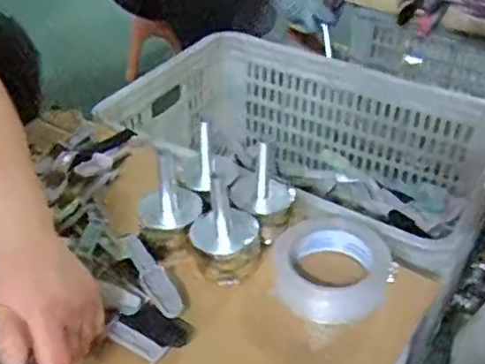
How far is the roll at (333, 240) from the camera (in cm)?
56.5
